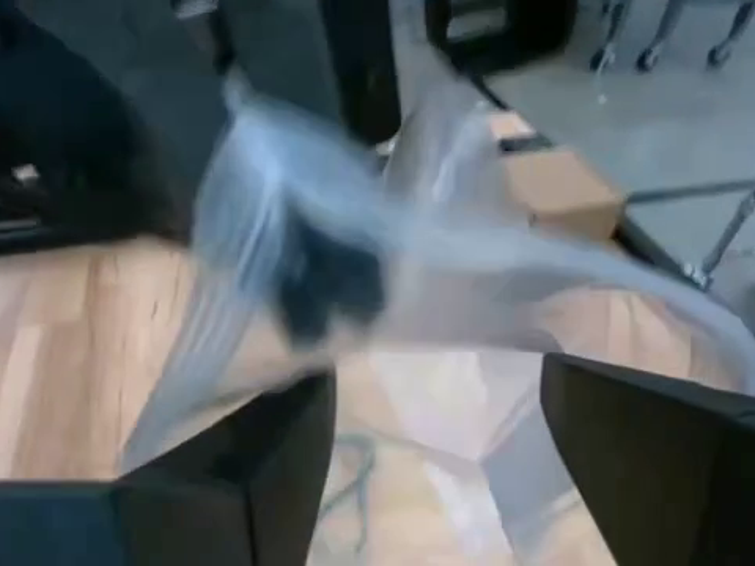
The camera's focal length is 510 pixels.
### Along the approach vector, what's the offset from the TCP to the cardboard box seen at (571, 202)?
Something like 38.2 cm.

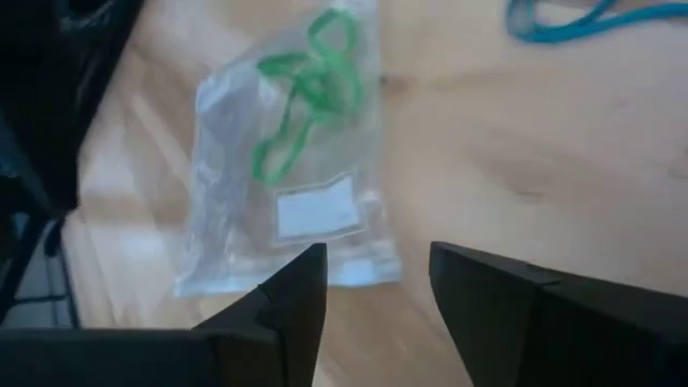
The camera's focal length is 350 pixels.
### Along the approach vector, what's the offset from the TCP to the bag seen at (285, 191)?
Something like 8.7 cm.

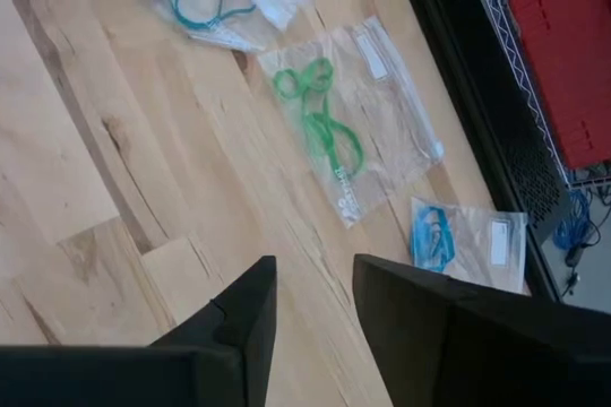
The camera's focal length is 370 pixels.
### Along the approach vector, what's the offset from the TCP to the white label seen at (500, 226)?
Something like 26.8 cm.

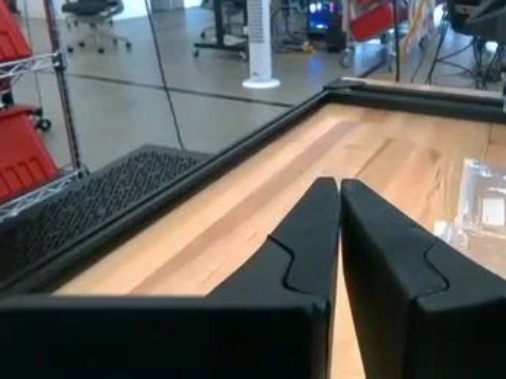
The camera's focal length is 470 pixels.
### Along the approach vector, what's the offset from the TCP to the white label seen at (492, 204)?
Something like 33.0 cm.

